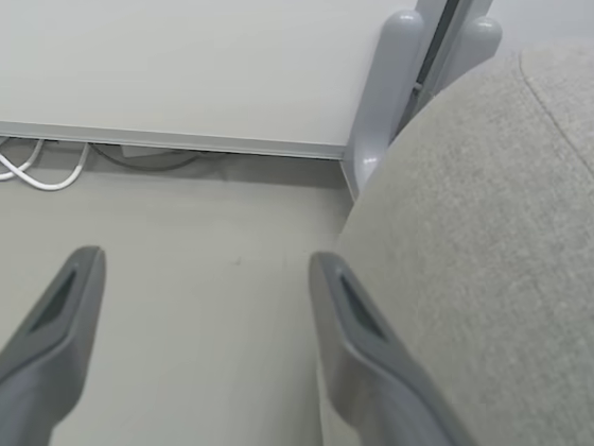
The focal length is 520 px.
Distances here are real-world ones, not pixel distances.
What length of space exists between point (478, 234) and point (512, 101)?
0.068 metres

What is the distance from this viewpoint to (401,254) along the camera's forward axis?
0.820 ft

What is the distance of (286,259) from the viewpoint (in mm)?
602

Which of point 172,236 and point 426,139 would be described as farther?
point 172,236

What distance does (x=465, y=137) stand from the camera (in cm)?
24.4

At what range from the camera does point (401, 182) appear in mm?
274

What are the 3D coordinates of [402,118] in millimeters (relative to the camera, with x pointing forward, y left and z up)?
(625, -118, 120)

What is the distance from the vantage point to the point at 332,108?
606mm

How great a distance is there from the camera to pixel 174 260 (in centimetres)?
56.8

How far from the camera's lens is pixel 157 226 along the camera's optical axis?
59.8 cm

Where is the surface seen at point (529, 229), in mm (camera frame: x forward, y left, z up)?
(190, -78, -3)

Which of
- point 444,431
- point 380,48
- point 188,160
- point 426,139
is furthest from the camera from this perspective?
point 188,160

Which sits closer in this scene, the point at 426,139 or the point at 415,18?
the point at 426,139

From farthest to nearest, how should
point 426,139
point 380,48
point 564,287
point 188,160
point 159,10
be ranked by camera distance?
point 188,160
point 380,48
point 159,10
point 426,139
point 564,287

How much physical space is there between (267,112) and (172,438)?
1.181 feet

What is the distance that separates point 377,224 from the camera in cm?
28.8

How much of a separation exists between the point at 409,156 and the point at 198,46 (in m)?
0.332

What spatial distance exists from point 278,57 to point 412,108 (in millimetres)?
167

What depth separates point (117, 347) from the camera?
474 mm

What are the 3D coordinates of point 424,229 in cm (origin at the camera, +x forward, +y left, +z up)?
(23.7, -5.4, -0.3)

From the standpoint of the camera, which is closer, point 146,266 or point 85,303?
point 85,303

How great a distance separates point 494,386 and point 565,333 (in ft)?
0.090

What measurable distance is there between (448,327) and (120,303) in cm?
38.9
